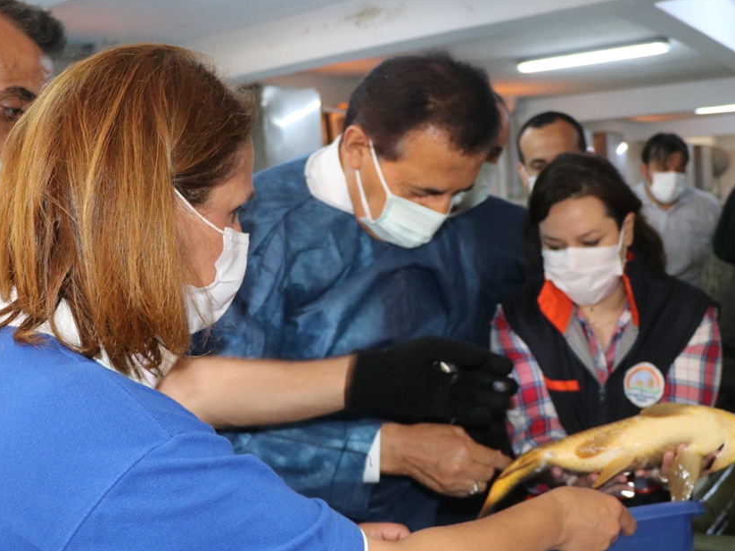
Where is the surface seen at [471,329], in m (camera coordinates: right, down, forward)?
(0.28, 0.15, 2.22)

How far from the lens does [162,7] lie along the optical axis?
612 centimetres

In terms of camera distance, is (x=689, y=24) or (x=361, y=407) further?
(x=689, y=24)

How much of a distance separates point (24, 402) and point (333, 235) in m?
1.19

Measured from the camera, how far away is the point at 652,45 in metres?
7.65

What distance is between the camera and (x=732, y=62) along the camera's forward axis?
650cm

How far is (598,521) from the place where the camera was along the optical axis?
1.28 metres

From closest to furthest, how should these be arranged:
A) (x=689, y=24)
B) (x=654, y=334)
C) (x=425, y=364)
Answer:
(x=425, y=364)
(x=654, y=334)
(x=689, y=24)

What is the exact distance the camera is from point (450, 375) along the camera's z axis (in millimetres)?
1754

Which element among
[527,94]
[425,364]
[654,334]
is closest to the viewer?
[425,364]

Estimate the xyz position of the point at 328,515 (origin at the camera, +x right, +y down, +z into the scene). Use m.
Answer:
(-0.04, 0.26, 0.88)

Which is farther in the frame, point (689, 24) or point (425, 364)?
point (689, 24)

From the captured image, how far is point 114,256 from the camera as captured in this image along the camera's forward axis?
2.97ft

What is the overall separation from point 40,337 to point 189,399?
2.90 feet

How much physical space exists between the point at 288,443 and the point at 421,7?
4.09 meters

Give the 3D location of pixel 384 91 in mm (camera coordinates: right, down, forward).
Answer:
(41, -433, 1950)

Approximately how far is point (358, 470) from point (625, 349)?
782mm

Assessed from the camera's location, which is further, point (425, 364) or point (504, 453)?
point (504, 453)

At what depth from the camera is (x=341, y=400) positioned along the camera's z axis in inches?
67.4

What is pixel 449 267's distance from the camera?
7.08 ft

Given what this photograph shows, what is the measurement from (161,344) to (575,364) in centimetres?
140

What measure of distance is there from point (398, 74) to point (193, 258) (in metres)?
1.04

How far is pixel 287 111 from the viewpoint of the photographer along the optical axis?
7822mm
